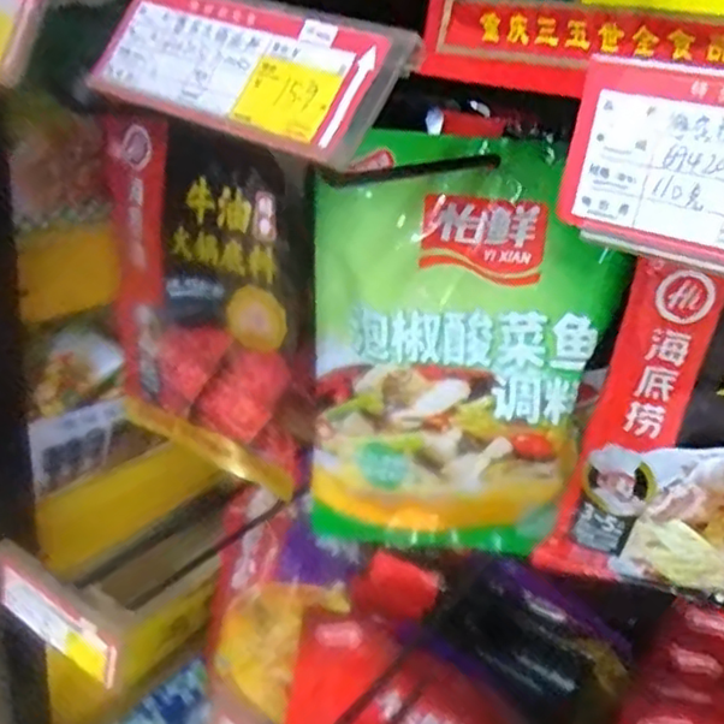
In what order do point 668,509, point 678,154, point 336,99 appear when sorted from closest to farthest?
point 678,154, point 336,99, point 668,509

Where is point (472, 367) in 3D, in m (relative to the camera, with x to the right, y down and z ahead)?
(0.061, 0.003, 0.421)

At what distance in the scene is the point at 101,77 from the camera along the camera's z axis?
0.752 ft

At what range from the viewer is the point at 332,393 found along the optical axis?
45.7cm

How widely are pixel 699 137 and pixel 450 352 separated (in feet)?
0.854

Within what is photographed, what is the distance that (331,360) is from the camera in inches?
17.83

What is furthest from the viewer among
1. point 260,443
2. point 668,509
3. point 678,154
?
point 260,443

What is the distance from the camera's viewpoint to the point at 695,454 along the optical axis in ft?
1.289

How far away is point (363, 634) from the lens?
471mm

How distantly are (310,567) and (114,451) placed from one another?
0.189 meters

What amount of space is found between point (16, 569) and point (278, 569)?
0.265m

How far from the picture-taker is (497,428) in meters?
0.426

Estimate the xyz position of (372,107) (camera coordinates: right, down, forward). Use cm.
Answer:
(0.3, -6.6, 19.6)

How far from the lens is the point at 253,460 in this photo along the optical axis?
18.11 inches

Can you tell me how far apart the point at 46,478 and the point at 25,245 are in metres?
0.162

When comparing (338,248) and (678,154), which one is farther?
(338,248)

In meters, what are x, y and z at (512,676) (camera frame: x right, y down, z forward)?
(0.090, 0.187, 0.449)

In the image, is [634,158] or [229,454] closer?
[634,158]

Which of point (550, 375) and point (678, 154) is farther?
point (550, 375)

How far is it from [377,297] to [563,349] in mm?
106

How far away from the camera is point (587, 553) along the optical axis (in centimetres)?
43.0

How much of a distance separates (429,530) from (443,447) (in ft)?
0.228

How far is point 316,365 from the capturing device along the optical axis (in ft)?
1.483
